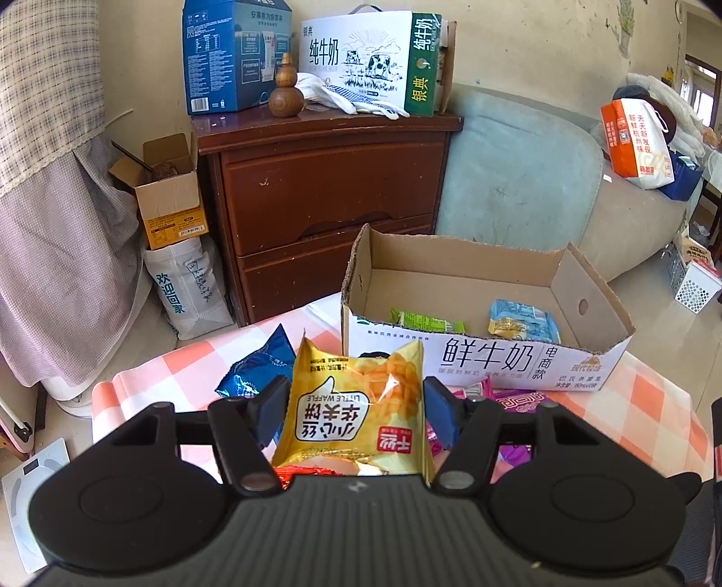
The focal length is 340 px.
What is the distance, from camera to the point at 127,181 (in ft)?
1.630

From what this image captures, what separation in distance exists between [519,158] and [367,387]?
0.529 m

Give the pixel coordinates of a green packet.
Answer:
(427, 322)

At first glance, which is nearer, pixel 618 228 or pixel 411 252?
pixel 411 252

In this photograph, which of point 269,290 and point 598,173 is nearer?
point 598,173

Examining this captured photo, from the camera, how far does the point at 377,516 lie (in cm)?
5.0

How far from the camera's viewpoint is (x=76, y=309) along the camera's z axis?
0.439 m

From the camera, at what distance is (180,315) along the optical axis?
699 mm

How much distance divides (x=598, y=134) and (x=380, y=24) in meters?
1.330

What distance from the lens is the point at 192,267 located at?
2.113 feet

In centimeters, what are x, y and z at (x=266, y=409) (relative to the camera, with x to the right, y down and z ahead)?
(-3.0, 3.5, 10.6)

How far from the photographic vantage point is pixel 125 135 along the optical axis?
61.4 cm

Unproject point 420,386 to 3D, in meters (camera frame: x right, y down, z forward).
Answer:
(0.028, 0.036, 0.142)

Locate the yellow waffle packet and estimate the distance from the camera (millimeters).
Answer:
[356,406], 134 millimeters

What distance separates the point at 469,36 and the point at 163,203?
1059 mm

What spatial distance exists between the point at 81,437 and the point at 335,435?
0.745 metres

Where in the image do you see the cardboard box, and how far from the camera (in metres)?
[586, 289], 0.339 metres

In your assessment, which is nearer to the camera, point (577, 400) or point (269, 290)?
point (577, 400)

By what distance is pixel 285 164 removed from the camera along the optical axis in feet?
1.599

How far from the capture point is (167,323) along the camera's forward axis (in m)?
0.716

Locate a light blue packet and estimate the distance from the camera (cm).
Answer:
[523, 322], 33.9 cm
